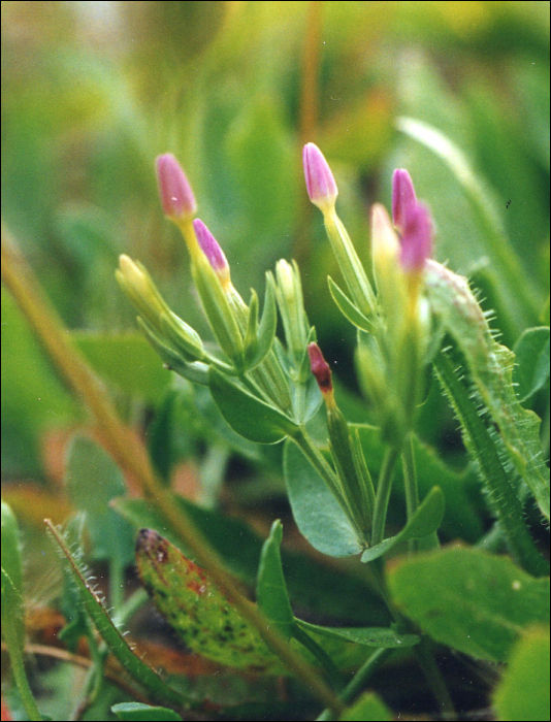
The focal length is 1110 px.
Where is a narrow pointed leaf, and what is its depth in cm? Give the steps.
Pixel: (115, 634)
Edge pixels: (46, 521), (181, 704)
Apparent size = √((181 - 46)² + (704 - 521)²) = 227 px
Real size ≈ 1.7 cm
Distance = focal length · real size / apparent size = 1110 · 1.7 / 227 = 8.3 cm
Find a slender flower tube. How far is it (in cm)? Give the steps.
Pixel: (335, 228)
Edge pixels: (306, 143), (368, 317)
Apparent size = √((368 - 306)² + (317 - 143)²) = 185 px
Real size ≈ 1.4 cm
Distance = focal length · real size / apparent size = 1110 · 1.4 / 185 = 8.4 cm
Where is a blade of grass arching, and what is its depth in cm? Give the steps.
Pixel: (479, 210)
Edge pixels: (413, 118), (539, 312)
Apparent size = √((539 - 413)² + (312 - 118)²) = 231 px
Real size ≈ 2.5 cm
Distance = focal length · real size / apparent size = 1110 · 2.5 / 231 = 12.0 cm
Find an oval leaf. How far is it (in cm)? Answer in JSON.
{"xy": [317, 507], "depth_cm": 8.4}
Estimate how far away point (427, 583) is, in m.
0.070
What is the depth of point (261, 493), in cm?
13.2
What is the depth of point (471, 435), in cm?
8.1
